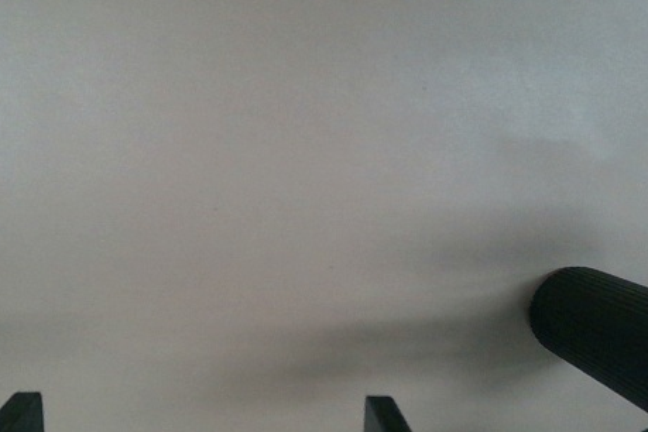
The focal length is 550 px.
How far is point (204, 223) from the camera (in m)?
0.54
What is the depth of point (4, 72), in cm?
51.7
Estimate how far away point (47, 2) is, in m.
0.51
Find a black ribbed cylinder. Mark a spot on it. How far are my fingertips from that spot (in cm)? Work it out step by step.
Where the fingertips would meet: pixel (209, 407), depth ≈ 16.4 cm
Black ribbed cylinder: pixel (606, 325), depth ≈ 44.6 cm
Forward = object depth − fingertip depth = 44.6 − 16.4 = 28.2 cm
Right of the fingertips ≈ 30.9 cm
Down from the fingertips ≈ 3.7 cm
Distance = √(forward² + right² + down²) = √(28.2² + 30.9² + 3.7²) = 42.0 cm
